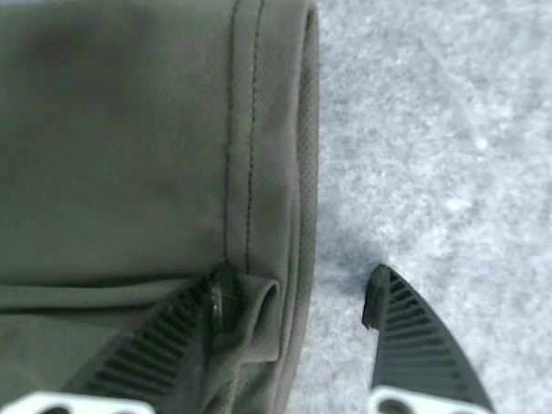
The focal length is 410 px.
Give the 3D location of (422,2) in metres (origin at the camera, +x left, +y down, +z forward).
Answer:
(-0.037, -0.052, 0.105)

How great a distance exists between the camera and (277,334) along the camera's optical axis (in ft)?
0.369

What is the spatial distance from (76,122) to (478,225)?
4.49 inches

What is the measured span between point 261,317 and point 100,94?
2.95 inches

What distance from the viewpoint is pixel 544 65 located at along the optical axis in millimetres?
105

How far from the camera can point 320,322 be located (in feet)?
0.402

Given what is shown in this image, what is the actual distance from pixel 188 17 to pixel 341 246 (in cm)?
7.4

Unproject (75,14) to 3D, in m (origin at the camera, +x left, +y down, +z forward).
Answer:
(0.053, -0.051, 0.108)

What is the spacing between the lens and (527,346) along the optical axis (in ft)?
0.387

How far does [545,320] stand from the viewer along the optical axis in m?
0.116

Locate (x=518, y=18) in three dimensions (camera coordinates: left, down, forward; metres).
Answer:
(-0.061, -0.047, 0.104)

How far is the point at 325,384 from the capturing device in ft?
0.415

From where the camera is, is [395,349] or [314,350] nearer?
[395,349]

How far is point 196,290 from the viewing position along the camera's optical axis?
0.110 m

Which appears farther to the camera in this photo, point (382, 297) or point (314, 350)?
point (314, 350)

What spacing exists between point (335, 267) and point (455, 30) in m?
0.070

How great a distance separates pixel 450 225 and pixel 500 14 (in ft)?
0.181

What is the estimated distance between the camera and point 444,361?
0.280 feet

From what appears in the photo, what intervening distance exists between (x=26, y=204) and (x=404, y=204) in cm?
10.8

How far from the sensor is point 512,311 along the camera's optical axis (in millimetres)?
117
